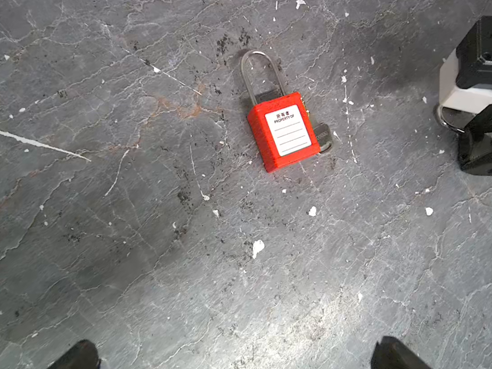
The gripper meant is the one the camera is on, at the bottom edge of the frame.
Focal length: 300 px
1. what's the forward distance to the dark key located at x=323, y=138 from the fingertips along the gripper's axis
~17.3cm
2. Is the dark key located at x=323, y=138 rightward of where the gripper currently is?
yep
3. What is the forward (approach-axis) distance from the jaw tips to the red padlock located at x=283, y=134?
~14.7cm
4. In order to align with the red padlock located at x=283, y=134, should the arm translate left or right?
right
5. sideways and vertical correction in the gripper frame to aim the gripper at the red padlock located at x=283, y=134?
3.5cm to the right, 2.3cm up
